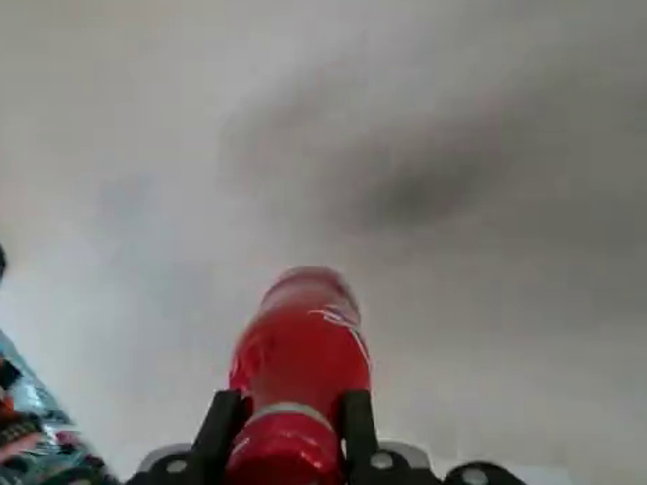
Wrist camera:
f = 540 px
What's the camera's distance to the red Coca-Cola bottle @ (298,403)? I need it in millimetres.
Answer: 133 millimeters
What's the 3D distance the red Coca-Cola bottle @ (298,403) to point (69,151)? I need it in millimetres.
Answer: 783 millimeters
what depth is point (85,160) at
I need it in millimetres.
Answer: 790 millimeters
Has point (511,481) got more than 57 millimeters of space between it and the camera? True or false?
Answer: true
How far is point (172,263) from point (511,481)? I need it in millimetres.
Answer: 752 millimeters
